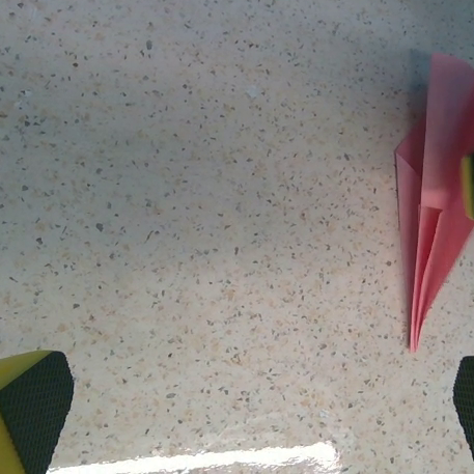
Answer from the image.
- the paper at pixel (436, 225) sideways correction (centimeters): right: 11
- sensor-to-paper distance (centimeters): 27
